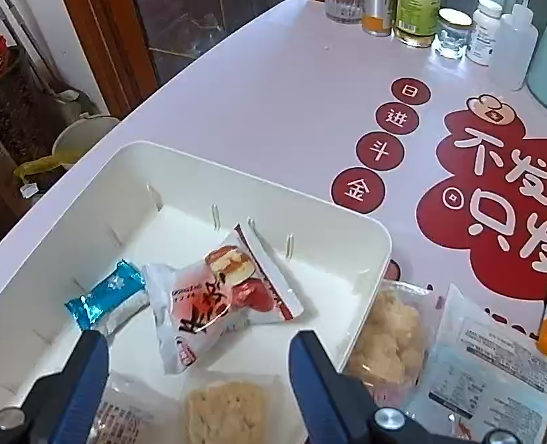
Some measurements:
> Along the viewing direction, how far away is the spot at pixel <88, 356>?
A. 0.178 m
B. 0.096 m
B. 0.096 m
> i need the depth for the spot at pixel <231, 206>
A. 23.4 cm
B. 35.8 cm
B. 35.8 cm
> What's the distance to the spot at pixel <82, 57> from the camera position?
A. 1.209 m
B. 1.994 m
A. 1.209 m
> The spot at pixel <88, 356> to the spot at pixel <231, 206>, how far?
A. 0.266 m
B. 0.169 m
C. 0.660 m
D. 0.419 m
A. 0.266 m
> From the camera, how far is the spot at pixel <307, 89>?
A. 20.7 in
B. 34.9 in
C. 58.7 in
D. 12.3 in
A. 20.7 in
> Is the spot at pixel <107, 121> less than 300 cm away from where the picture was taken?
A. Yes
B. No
A. Yes
